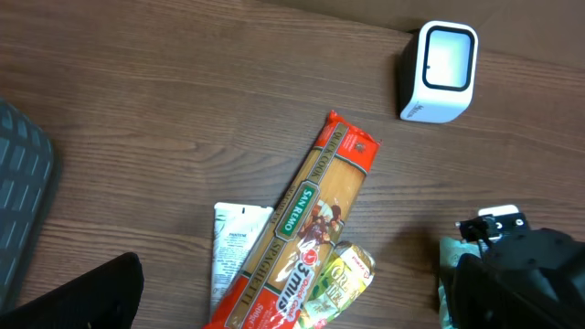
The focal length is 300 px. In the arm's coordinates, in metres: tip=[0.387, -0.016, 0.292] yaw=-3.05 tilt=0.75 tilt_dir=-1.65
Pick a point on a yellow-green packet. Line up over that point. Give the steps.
Yellow-green packet: pixel (345, 277)
Spot straight below the gripper: (256, 255)
Gap right in the picture ≈ 0.104 m
Gap up in the picture ≈ -0.024 m
Picture right, in the arm's axes = (cos(yaw), sin(yaw)) = (cos(-3.05), sin(-3.05)) = (-0.996, -0.091)
Picture up, in the arm's axes = (-sin(yaw), cos(yaw)) = (0.091, -0.996)
Move = gap right * picture right + gap up * picture up = 0.104 * (-0.996, -0.091) + (-0.024) * (0.091, -0.996) = (-0.106, 0.014) m
New position = tip + move = (0.387, -0.016) + (-0.106, 0.014) = (0.281, -0.002) m
Length of the move = sqrt((-0.106)^2 + 0.014^2) = 0.107 m
Lined up to begin with (within 0.02 m)? 0.107 >= 0.02, so no
